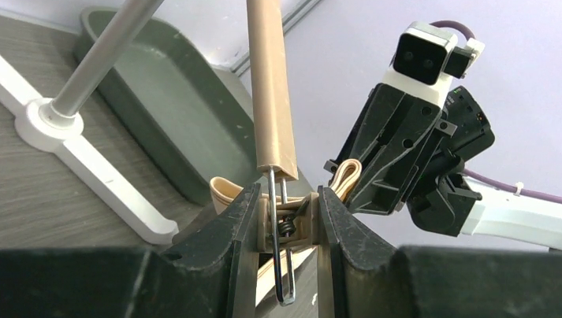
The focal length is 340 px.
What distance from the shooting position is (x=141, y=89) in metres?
0.566

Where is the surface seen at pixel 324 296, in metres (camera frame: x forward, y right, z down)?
(0.090, 0.012, 0.036)

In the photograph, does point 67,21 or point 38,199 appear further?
point 67,21

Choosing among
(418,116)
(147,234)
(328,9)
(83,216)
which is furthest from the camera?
(328,9)

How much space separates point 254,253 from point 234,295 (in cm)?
3.9

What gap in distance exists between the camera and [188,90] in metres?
0.680

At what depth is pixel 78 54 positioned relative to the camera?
48.8 centimetres

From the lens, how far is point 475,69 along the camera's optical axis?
75.0 centimetres

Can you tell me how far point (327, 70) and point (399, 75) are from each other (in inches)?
24.23

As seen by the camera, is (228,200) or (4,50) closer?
(228,200)

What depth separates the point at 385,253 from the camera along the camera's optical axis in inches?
2.98

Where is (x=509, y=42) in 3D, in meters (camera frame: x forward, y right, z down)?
(0.718, 0.499, -0.255)

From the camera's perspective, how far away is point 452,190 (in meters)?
0.362

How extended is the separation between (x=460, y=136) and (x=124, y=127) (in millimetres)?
432

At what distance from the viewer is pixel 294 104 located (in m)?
0.937

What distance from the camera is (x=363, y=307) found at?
53 millimetres

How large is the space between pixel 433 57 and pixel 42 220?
1.263ft

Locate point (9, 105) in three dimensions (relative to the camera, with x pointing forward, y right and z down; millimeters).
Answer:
(367, -289, -57)

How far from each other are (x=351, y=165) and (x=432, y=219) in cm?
19.0

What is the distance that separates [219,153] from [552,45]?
2.367ft

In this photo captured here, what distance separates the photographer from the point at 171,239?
16.26 inches

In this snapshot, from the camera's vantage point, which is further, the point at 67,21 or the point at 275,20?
the point at 67,21

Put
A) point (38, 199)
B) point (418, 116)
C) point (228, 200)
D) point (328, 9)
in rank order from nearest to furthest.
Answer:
point (228, 200) < point (418, 116) < point (38, 199) < point (328, 9)
